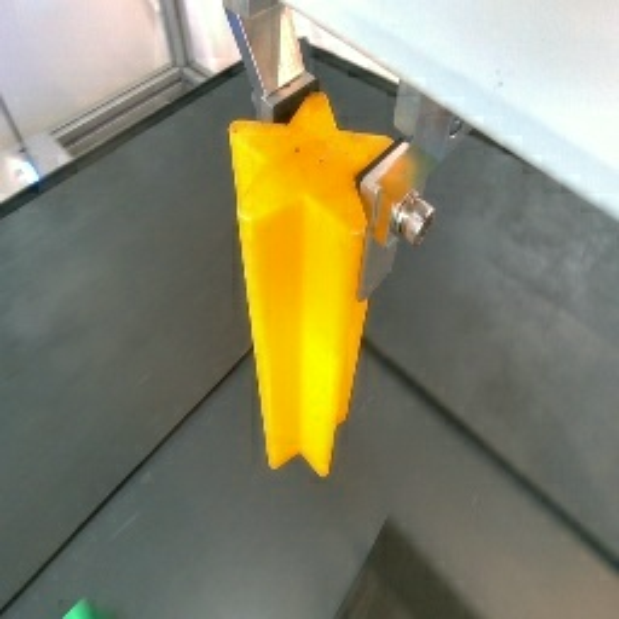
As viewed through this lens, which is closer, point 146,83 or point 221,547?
point 221,547

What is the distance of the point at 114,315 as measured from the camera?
14.39 inches

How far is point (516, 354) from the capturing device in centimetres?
36.5

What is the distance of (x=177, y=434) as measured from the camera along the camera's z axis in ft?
1.310

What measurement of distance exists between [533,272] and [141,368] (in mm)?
390

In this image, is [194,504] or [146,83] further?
[146,83]

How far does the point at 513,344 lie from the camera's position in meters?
0.366

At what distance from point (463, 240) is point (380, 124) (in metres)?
0.140

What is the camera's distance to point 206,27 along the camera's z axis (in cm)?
79.5

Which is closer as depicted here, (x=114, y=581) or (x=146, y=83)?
(x=114, y=581)

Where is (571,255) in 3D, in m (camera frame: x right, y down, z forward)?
(0.248, -0.040, 0.345)

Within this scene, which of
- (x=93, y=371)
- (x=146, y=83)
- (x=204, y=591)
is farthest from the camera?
(x=146, y=83)

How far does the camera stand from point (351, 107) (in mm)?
462

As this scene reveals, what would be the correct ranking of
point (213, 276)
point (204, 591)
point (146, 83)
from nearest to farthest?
point (204, 591), point (213, 276), point (146, 83)

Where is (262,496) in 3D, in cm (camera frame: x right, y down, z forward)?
(-3.9, 13.4, 36.6)

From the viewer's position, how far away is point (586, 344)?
1.109ft

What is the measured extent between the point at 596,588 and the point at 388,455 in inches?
7.36

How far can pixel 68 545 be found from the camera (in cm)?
34.7

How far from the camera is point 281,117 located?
0.448ft

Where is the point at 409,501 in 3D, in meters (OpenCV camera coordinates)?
(0.103, 0.136, 0.360)

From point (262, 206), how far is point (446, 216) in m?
0.338

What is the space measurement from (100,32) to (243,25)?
854 millimetres

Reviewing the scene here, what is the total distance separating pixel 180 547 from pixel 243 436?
0.097 metres
